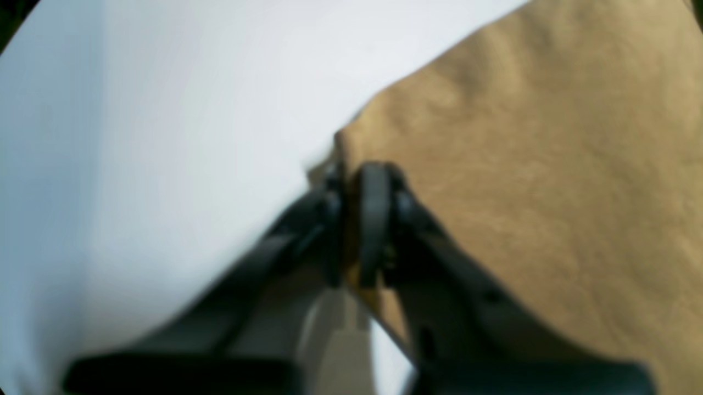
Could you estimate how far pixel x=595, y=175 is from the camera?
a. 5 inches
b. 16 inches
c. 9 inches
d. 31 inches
a
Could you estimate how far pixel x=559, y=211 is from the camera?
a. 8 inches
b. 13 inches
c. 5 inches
c
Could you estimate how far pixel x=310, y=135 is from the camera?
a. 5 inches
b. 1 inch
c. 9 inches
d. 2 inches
a
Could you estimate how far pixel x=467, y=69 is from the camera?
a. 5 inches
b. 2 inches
a
